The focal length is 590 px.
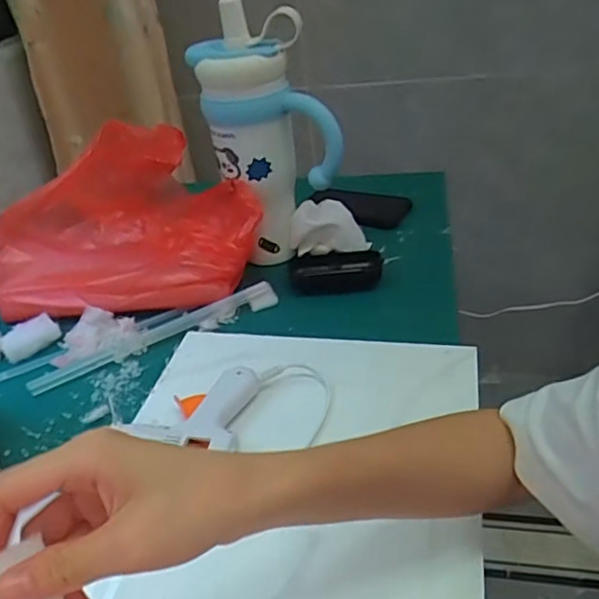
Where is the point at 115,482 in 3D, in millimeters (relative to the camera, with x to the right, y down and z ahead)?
(-71, 71, 227)

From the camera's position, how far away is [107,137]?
624 mm

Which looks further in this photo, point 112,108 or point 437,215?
point 112,108

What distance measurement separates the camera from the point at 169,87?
1.10 meters

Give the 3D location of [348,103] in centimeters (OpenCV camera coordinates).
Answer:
(11.1, -44.2, 131.9)

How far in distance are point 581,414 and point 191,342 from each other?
1.299ft

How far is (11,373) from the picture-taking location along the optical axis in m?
0.61

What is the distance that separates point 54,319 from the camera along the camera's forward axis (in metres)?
0.68

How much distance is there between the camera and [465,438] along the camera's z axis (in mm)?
348

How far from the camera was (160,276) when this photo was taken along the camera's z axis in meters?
0.66

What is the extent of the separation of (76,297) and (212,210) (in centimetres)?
18.4

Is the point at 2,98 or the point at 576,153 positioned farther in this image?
the point at 576,153

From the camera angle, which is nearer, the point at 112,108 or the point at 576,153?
the point at 112,108

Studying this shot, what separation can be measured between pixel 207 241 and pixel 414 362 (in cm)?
27.1

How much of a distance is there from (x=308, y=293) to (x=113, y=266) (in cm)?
22.7

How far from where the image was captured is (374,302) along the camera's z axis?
0.68 m

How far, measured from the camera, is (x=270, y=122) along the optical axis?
636 mm

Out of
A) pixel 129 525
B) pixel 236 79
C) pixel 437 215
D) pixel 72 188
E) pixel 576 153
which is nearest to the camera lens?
pixel 129 525

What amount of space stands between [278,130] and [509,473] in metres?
0.44

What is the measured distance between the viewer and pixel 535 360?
149.2cm

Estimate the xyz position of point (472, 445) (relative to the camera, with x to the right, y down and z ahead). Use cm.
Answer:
(10.2, 8.6, 34.4)

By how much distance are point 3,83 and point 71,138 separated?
6.32 inches

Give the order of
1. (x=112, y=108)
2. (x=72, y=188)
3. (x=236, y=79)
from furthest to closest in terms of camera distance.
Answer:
(x=112, y=108), (x=72, y=188), (x=236, y=79)
